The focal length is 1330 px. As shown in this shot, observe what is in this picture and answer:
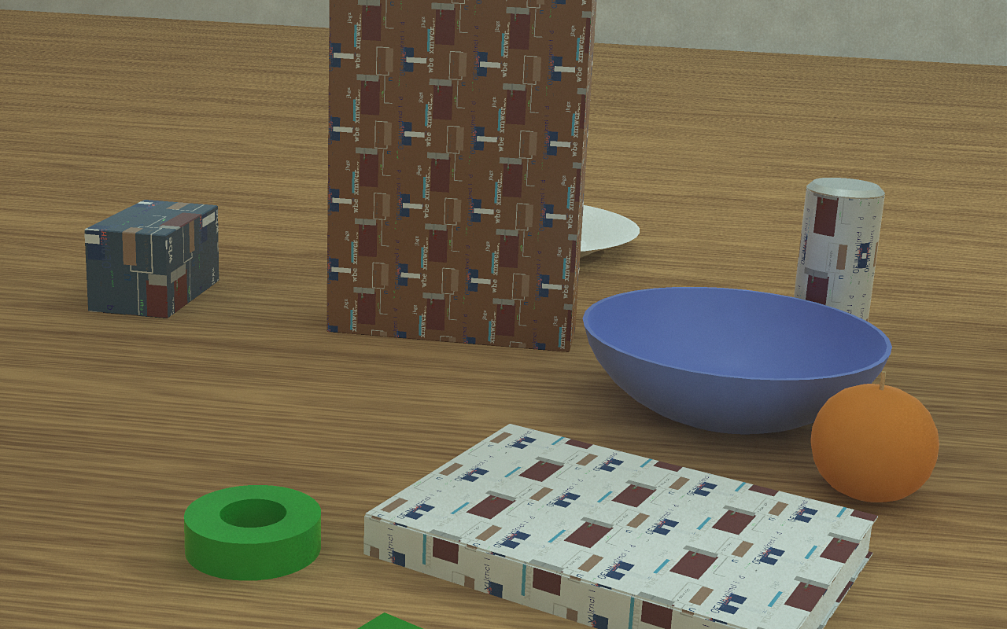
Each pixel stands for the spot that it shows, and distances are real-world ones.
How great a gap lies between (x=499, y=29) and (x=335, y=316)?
241 mm

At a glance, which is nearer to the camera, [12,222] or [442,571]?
[442,571]

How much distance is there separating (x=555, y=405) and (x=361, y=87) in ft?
0.864

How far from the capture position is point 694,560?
61.0 centimetres

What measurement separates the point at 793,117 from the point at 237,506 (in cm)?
170.7

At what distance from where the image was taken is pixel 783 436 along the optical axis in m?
0.822

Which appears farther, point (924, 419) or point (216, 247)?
point (216, 247)

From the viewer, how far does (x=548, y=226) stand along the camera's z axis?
0.935 metres

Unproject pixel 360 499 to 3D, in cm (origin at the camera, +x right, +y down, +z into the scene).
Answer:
(-7.6, 9.9, 70.6)

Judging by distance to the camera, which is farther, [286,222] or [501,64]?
[286,222]

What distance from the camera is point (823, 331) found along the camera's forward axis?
90.3cm

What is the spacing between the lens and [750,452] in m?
0.795

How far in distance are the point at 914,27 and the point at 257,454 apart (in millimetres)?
2834

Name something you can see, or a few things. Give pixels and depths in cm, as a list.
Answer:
- bowl (732,348): 92.5 cm

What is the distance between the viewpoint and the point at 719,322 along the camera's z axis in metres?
0.934

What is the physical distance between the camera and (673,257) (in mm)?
1245

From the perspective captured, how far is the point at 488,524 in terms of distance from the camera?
63.7 centimetres

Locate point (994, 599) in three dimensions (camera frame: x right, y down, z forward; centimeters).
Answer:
(23.5, 13.6, 63.3)
